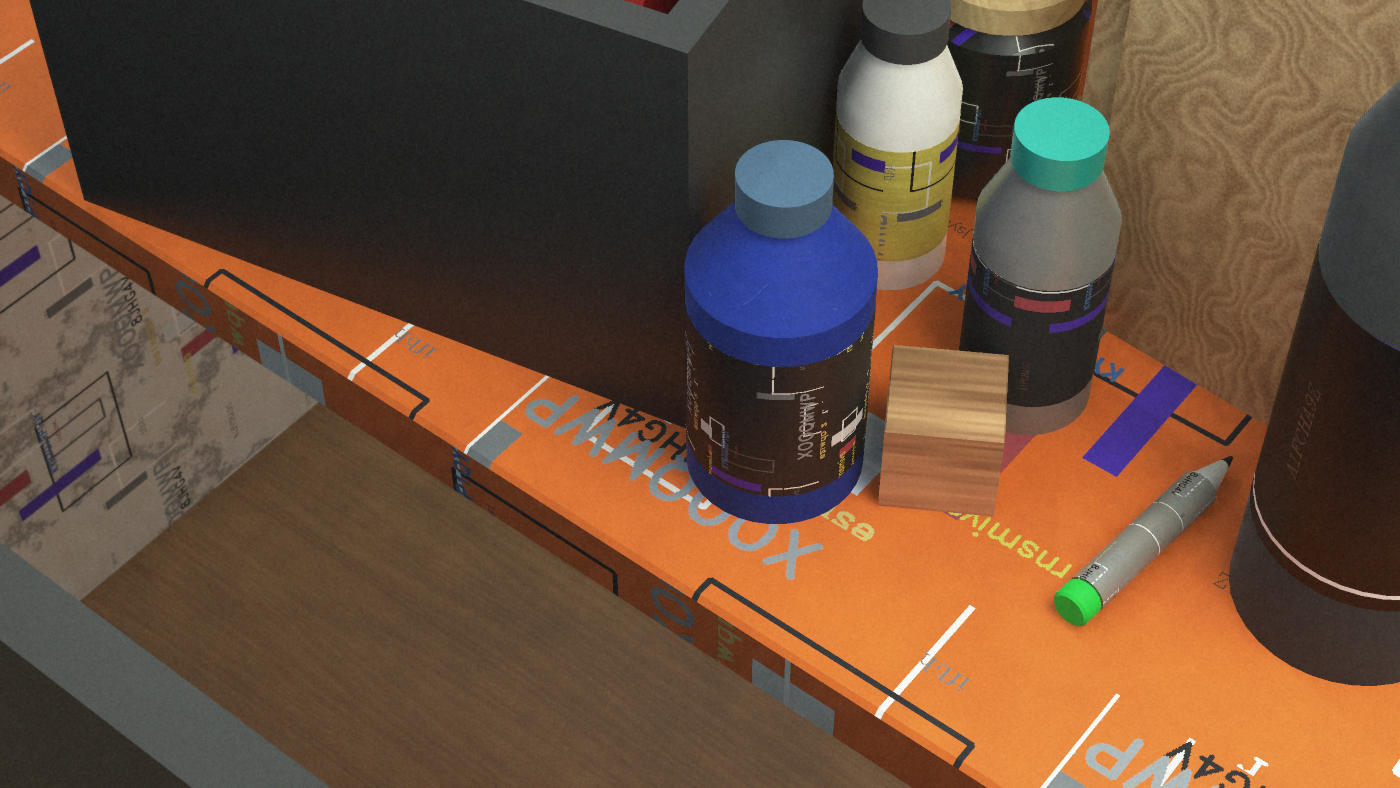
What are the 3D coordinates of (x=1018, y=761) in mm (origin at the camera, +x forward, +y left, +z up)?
(720, -99, -114)

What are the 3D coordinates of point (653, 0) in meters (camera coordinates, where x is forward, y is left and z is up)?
(0.904, 0.018, 0.153)

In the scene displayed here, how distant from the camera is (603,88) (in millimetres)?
711

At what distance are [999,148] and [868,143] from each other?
7.5cm

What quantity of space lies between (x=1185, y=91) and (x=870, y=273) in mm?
120

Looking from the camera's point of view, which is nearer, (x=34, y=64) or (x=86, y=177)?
(x=86, y=177)

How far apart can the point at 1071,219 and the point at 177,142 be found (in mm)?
322

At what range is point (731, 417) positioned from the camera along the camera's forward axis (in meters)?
0.75

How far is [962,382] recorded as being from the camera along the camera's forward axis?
77.3 cm

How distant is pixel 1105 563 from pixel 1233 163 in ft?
0.45

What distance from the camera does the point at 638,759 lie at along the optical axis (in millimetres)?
1711

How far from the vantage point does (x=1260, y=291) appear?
77.5cm

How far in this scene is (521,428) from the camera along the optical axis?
811mm

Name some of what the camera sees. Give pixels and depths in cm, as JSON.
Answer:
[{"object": "marker", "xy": [1139, 543], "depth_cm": 76.0}, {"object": "cube", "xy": [944, 430], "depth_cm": 75.9}]

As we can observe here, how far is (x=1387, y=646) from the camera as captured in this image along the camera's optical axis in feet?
2.37

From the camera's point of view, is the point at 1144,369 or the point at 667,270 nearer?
the point at 667,270

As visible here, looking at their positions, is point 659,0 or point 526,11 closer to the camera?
point 526,11

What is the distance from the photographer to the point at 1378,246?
616mm
